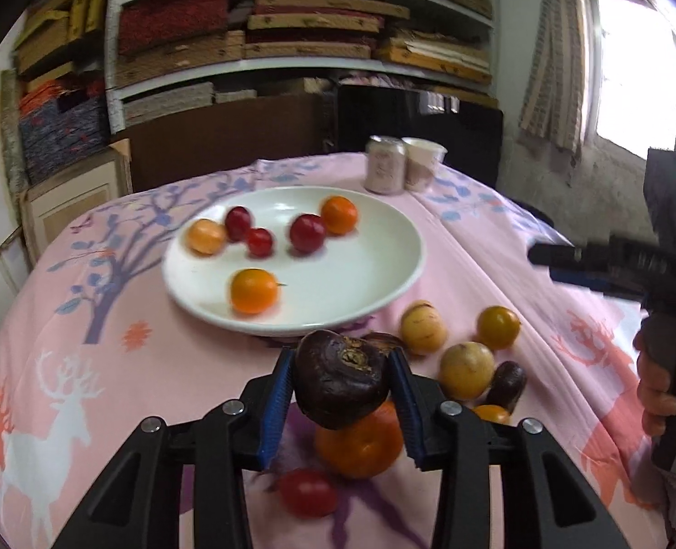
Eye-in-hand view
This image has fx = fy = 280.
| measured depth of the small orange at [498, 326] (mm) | 184 |
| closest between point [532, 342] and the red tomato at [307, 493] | red tomato at [307, 493] |
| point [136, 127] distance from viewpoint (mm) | 782 |
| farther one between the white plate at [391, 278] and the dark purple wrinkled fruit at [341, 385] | white plate |
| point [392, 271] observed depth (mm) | 256 |
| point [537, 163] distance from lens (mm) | 1163 |
